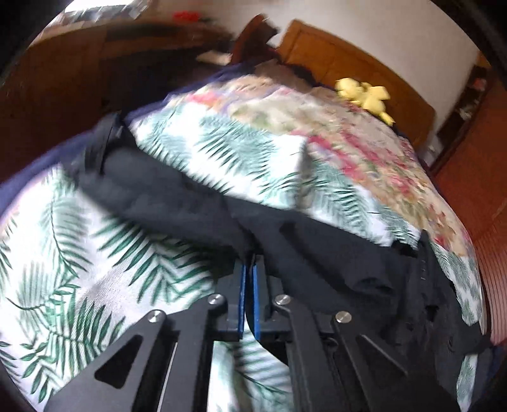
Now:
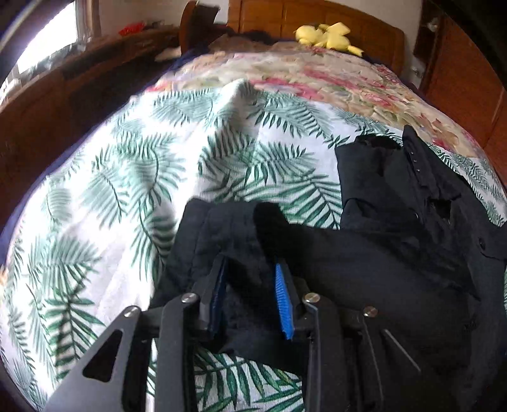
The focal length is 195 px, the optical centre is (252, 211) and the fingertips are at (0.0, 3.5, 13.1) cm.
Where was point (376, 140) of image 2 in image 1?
[403, 248]
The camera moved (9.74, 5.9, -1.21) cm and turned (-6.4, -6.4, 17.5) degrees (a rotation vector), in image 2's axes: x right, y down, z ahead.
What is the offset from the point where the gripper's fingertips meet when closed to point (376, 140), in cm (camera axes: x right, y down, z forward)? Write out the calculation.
Same point in image 1: (403, 248)
Lens distortion: too large to triangulate
Depth by eye: about 22.2 cm
Right of the camera: about 17.6 cm
Down from the camera: about -10.0 cm
From the fingertips = (right, down, depth) - fingertips = (17.6, -10.0, 22.2) - (0.0, 3.5, 13.1) = (17.6, -13.5, 9.1) cm
Would closing now pinch that exact spot? no
